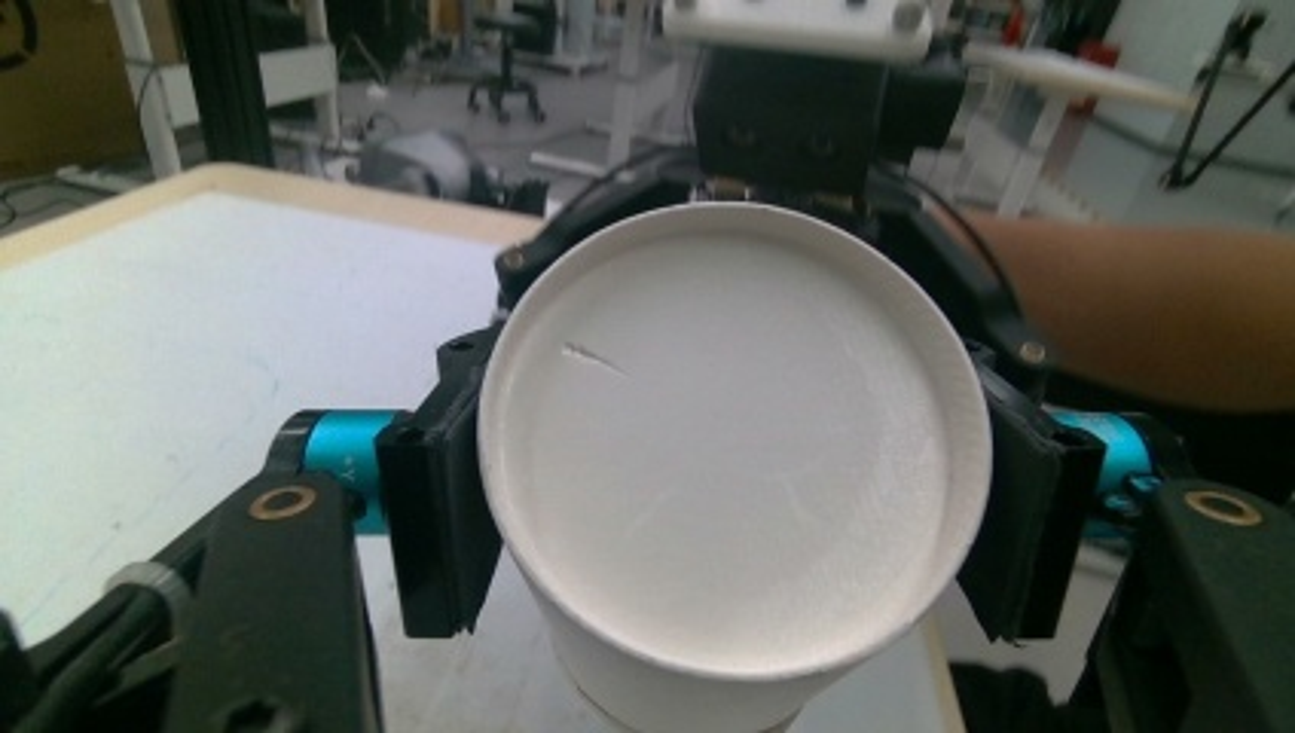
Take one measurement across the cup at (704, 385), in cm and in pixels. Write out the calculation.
True size: about 5.9 cm
Opposite edges: (624, 220), (845, 672)
Apparent size = sqrt((845 - 624)^2 + (672 - 220)^2) = 503 px
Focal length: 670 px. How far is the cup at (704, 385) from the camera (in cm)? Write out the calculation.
Distance from the camera = focal length * true size / apparent size = 670 * 5.9 / 503 = 7.9 cm
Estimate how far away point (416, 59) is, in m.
3.76
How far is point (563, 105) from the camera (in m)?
3.72
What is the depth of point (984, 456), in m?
0.08
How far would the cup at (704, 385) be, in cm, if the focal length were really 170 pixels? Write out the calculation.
Distance from the camera = focal length * true size / apparent size = 170 * 5.9 / 503 = 2.0 cm
